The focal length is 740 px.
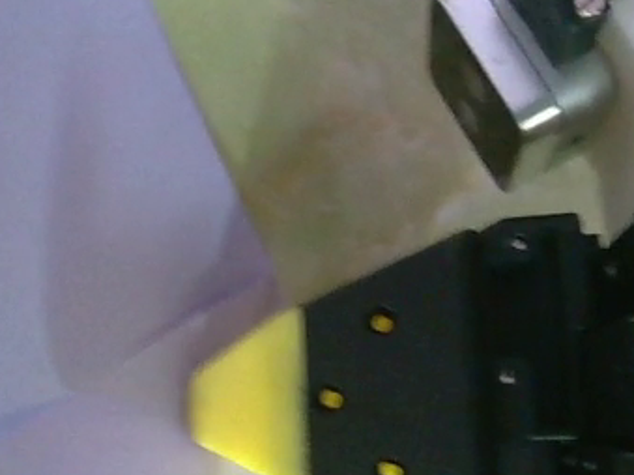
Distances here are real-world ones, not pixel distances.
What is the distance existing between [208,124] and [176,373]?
2.46 inches

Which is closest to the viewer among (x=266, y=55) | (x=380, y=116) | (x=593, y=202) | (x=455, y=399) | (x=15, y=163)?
(x=455, y=399)

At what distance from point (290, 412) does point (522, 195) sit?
5.92 inches

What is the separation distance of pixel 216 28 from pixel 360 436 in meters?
0.113

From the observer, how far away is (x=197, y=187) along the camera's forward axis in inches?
7.04

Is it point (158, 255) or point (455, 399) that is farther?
point (158, 255)

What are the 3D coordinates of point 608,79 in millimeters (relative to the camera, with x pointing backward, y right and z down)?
(-157, 60, -32)

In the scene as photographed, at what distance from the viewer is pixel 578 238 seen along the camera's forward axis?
14.0 cm

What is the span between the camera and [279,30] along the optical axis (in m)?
0.206

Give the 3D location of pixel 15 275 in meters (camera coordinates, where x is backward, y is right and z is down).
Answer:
(-0.148, -0.062, 0.008)

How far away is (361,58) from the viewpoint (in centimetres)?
22.3

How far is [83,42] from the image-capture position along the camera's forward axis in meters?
0.168

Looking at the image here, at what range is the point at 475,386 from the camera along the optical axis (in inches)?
5.23

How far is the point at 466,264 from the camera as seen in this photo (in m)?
0.138

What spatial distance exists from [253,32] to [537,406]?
0.398 ft

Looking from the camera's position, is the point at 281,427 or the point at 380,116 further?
the point at 380,116

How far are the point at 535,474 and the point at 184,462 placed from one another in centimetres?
7.6

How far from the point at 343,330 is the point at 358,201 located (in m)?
0.078

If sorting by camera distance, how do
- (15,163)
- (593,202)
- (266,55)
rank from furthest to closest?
(593,202) → (266,55) → (15,163)

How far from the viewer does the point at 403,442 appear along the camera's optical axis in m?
0.132

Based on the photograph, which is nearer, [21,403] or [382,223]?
[21,403]

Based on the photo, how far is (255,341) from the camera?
14.6 cm

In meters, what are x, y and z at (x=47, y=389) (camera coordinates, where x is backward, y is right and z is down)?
(-0.146, -0.056, 0.031)
